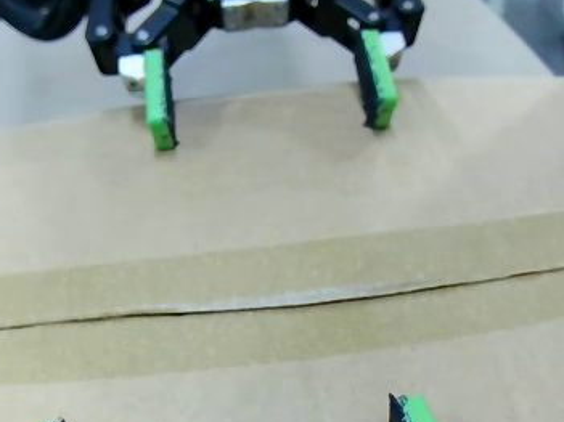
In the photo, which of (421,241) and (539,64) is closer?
(421,241)

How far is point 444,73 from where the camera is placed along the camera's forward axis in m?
0.498

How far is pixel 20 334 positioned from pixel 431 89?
0.247 m

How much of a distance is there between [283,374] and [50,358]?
2.79 inches

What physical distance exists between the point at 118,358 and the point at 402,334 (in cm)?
8.6

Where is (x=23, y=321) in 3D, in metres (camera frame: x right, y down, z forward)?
(-0.083, 0.035, 0.174)

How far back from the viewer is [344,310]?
180 mm

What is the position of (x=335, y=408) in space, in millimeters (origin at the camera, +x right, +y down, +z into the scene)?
(16, 54, 156)

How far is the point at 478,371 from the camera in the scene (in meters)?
0.163

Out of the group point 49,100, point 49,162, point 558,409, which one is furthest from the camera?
point 49,100

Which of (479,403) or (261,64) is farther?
(261,64)

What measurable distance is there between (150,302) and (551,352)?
129 mm

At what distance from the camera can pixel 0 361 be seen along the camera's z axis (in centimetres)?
16.2

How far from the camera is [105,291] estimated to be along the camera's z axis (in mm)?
184

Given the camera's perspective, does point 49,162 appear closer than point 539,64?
Yes

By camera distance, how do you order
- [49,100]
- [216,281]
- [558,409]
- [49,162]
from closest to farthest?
[558,409] → [216,281] → [49,162] → [49,100]

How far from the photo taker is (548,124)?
9.94 inches

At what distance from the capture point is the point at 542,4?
2.624 meters

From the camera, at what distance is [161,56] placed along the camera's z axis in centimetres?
26.8

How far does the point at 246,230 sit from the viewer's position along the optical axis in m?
0.206

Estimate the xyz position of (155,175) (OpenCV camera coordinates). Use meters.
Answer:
(-0.049, -0.014, 0.227)

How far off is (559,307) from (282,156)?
0.393ft
